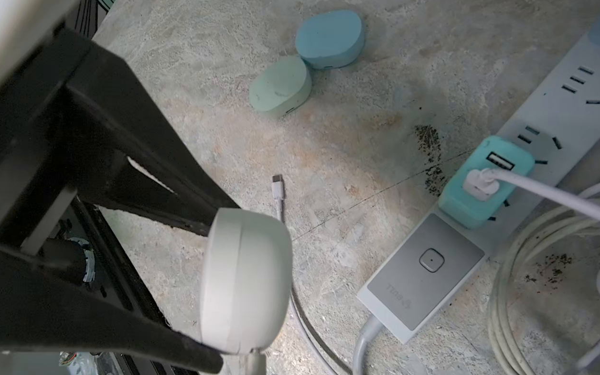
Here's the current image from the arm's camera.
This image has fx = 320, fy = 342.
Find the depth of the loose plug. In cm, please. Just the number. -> 30.4
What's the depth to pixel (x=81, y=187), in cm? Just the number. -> 12.0
